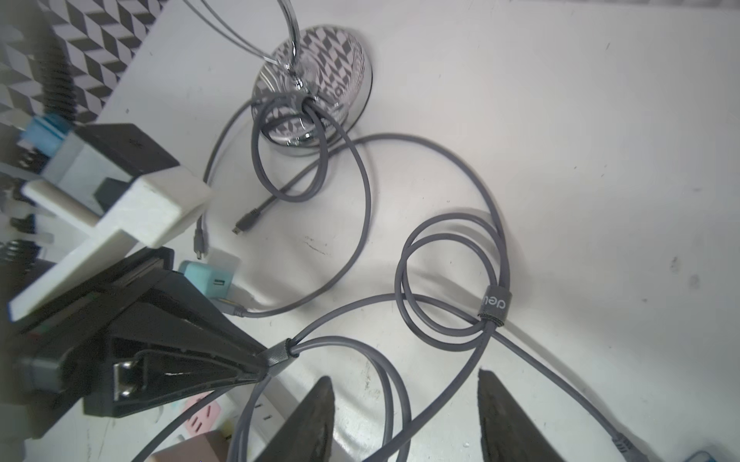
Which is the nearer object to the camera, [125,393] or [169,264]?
[125,393]

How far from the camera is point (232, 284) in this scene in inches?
10.53

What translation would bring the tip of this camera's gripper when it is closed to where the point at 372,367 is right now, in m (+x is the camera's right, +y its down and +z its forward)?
(-0.011, 0.045, 0.112)

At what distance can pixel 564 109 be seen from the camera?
218 millimetres

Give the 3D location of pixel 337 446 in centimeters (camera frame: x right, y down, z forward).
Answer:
(-3.8, 14.9, 20.0)

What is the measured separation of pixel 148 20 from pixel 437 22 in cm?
54.9

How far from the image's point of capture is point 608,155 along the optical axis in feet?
0.66

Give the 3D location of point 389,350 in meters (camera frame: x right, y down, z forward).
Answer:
(0.003, 0.083, 0.207)

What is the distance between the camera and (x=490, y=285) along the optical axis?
0.19m

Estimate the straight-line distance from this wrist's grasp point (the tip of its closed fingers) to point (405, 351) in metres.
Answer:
0.11

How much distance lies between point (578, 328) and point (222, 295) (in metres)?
0.31

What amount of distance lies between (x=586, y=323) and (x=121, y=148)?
10.96 inches

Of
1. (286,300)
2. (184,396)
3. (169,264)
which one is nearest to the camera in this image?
(184,396)

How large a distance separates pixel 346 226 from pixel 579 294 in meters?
0.19

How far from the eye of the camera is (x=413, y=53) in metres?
0.28

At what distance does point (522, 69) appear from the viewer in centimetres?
23.9

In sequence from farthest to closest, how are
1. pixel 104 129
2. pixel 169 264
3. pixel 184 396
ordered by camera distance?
pixel 169 264 → pixel 184 396 → pixel 104 129

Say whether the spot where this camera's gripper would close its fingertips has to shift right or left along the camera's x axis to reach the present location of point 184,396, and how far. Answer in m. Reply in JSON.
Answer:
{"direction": "left", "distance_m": 0.118}

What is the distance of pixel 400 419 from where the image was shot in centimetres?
19.3

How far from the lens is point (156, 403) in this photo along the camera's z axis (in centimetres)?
14.5

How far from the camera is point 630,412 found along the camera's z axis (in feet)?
0.52

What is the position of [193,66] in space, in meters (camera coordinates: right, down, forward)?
(-0.293, -0.247, 0.393)

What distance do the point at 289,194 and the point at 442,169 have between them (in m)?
0.16

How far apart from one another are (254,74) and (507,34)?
0.31m

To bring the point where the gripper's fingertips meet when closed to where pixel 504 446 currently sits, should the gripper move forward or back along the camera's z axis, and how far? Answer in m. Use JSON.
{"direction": "back", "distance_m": 0.030}

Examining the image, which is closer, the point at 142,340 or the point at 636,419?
the point at 142,340

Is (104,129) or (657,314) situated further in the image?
(657,314)
